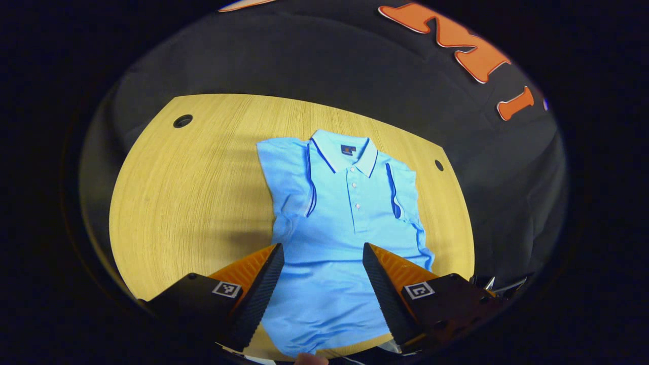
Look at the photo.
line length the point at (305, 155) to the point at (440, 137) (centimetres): 61.1
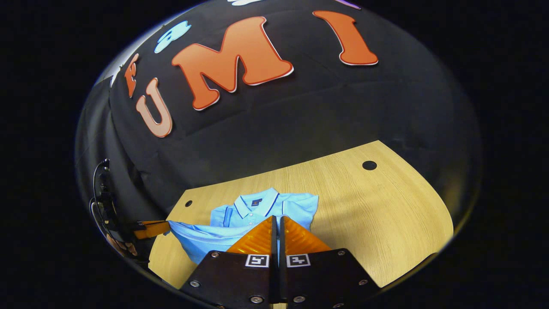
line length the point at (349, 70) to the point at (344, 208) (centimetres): 44.1
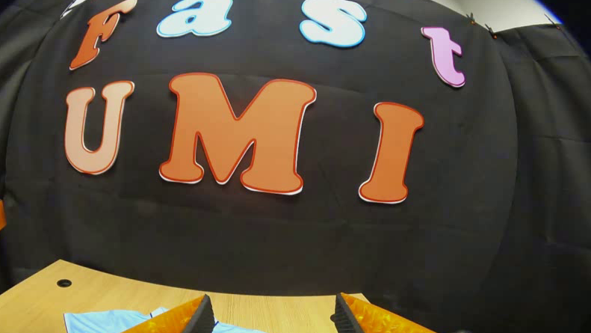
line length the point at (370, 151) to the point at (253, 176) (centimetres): 29.1
